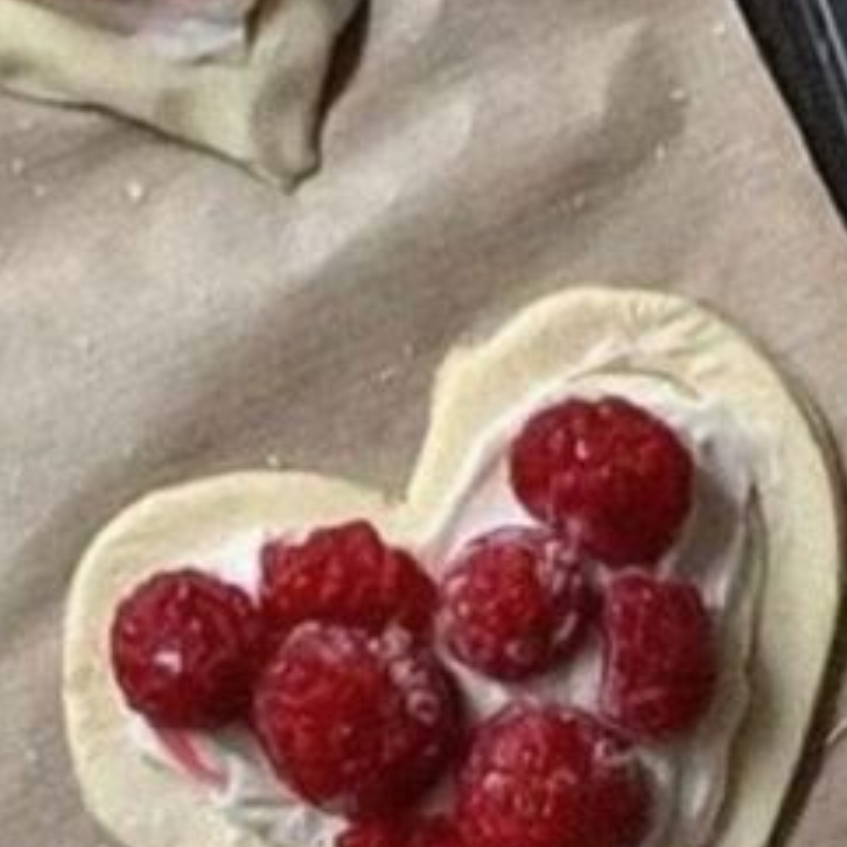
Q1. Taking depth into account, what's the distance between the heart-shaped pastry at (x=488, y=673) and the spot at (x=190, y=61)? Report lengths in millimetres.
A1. 87 millimeters

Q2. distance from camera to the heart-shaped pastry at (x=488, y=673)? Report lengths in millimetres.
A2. 748 millimeters

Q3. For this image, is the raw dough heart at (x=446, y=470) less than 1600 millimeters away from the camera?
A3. yes

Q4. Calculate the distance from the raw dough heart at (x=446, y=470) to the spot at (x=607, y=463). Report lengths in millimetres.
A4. 28 millimeters

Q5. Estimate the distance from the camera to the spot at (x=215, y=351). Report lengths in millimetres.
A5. 759 millimeters

